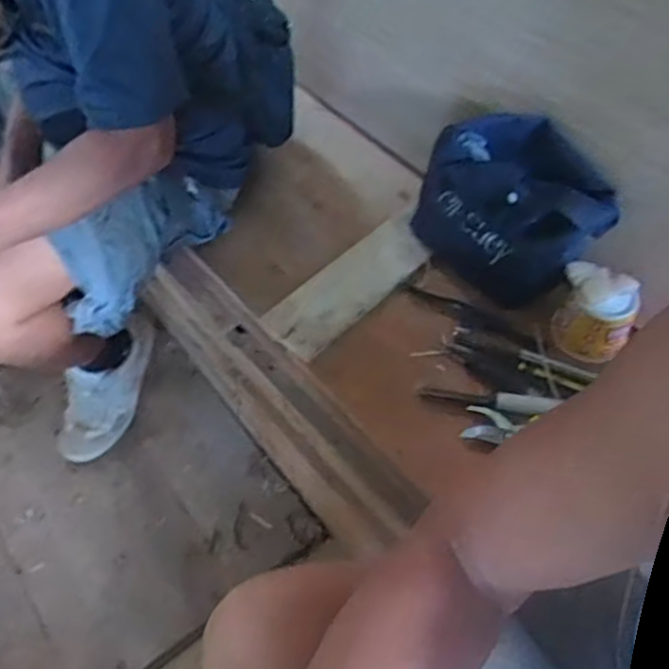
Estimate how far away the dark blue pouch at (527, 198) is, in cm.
86.4
